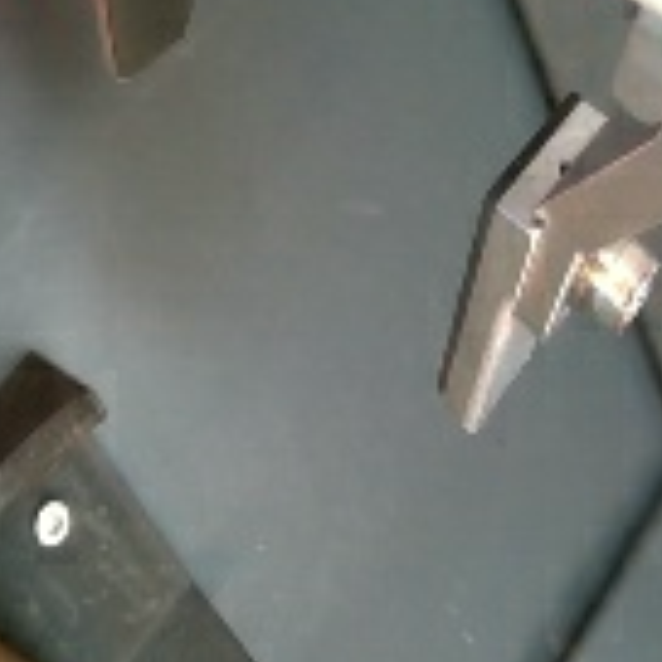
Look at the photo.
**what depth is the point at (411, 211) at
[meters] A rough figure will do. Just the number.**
0.29

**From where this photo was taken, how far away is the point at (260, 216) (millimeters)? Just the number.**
261

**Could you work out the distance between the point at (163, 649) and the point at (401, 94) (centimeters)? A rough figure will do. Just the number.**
17

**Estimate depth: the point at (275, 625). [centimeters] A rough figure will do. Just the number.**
27

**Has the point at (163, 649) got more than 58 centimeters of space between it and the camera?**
No

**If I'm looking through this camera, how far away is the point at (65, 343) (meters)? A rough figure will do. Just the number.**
0.23

